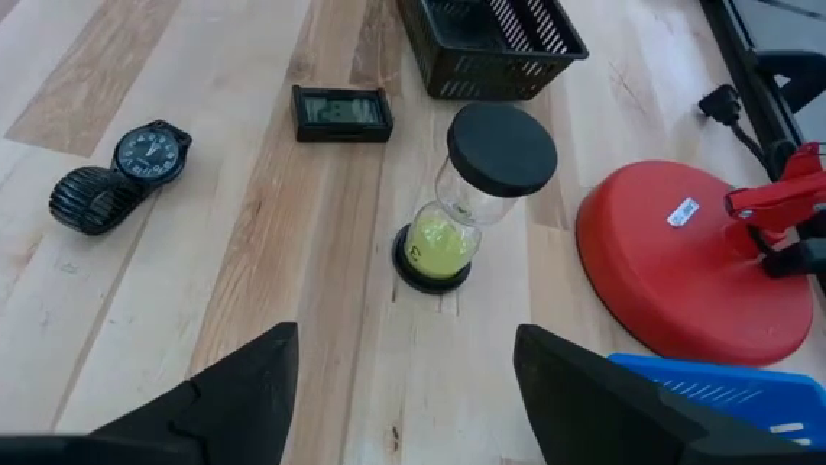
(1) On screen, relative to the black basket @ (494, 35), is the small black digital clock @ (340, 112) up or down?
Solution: Down.
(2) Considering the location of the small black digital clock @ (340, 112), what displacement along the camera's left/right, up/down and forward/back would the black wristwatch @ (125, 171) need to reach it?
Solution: 112 mm to the right; 48 mm up; 53 mm forward.
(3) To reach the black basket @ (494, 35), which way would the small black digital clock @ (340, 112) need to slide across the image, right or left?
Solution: Right.
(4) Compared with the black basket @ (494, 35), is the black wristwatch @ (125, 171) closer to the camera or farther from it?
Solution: Closer.
